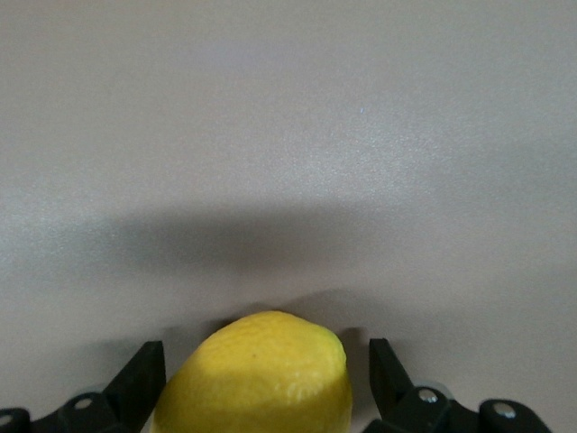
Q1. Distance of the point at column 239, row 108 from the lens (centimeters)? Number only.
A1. 16.1

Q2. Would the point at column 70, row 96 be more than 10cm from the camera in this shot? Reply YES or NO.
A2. YES.

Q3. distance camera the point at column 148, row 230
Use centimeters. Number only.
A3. 16.5

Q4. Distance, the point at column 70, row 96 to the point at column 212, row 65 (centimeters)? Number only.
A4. 6.9

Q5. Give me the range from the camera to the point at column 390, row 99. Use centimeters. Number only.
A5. 15.8

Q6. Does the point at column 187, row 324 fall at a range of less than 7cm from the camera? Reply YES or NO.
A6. NO.

